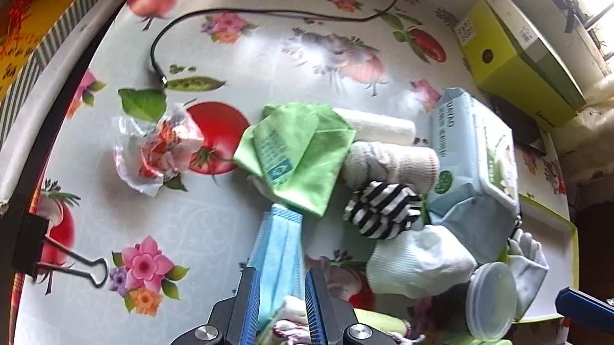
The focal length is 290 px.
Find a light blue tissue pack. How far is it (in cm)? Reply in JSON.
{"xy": [474, 196], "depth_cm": 21.1}
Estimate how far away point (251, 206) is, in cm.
22.3
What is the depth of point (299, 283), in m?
0.197
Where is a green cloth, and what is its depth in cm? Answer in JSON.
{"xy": [295, 151], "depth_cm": 21.3}
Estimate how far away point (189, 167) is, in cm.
21.7
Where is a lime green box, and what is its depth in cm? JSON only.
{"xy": [506, 68], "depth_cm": 29.9}
